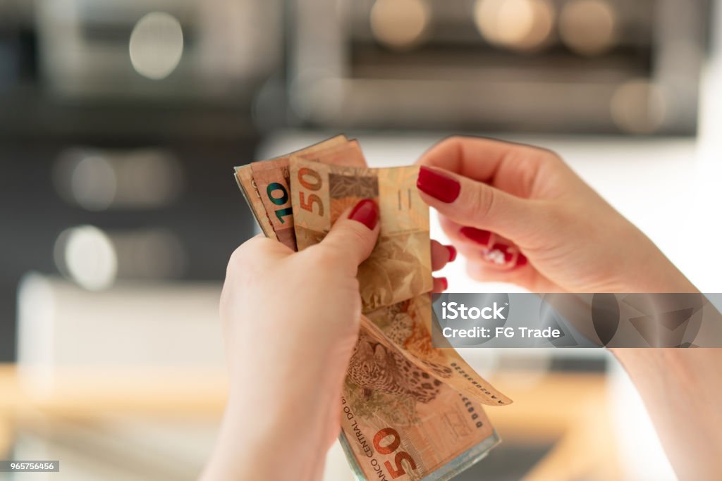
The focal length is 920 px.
Is the banknote at pixel (396, 224) less than 0.3 meters from the camera?
A. Yes
B. No
Answer: B
distance from camera to the surface at (699, 396)?
A. 0.47 meters
B. 0.27 meters
C. 0.16 meters
D. 0.81 meters
Answer: A
Work out how far the surface at (506, 177) is from the camera's viewpoint.
A. 0.31 meters
B. 0.52 meters
Answer: B
Which is the closer of the two, the surface at (664, 273) or the surface at (271, 308)?
A. the surface at (664, 273)
B. the surface at (271, 308)
Answer: B
How far would I have to move to get from the surface at (699, 396) to the banknote at pixel (396, 224) in a straight line?
A. 0.10 meters
B. 0.18 meters
Answer: B
